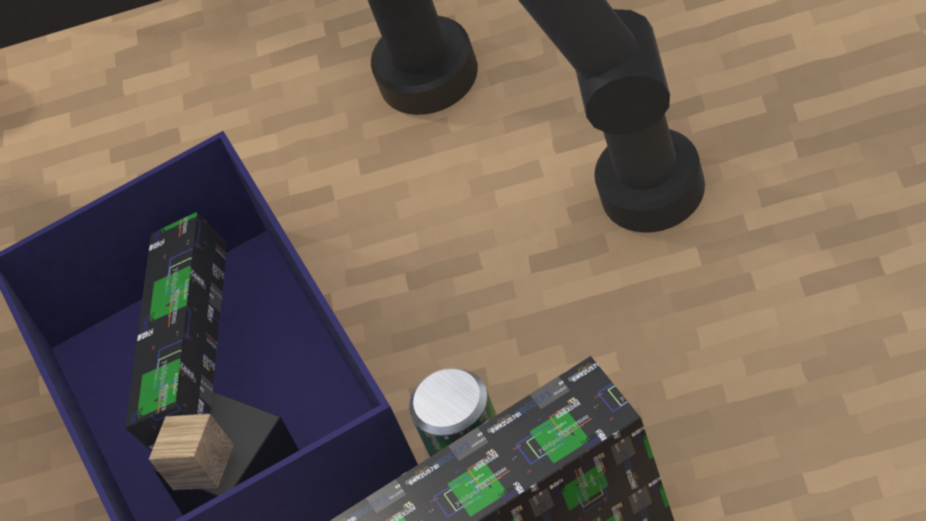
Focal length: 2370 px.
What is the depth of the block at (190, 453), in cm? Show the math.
True size ≈ 5.8 cm
Opposite edges: (177, 489), (205, 414)
Size in pixels = sqrt((205 - 177)^2 + (489 - 414)^2) = 80 px
Distance = focal length * true size / size in pixels = 2370 * 5.8 / 80 = 171.8 cm
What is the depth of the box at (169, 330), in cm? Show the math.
True size ≈ 5.7 cm
Opposite edges: (139, 327), (217, 337)
Size in pixels = sqrt((217 - 139)^2 + (337 - 327)^2) = 79 px
Distance = focal length * true size / size in pixels = 2370 * 5.7 / 79 = 171.0 cm
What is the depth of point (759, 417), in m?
1.66
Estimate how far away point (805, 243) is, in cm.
173.8
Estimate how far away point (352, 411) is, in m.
1.74
